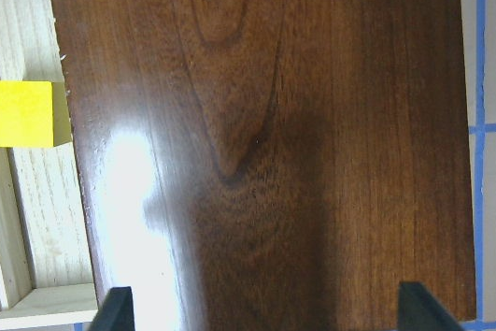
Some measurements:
> Operator check: the yellow block left or right of TCP?
left
> how much further does the gripper need to advance to be level with the yellow block
7.0 inches
> Gripper-frame vertical error to the yellow block?
2.3 inches up
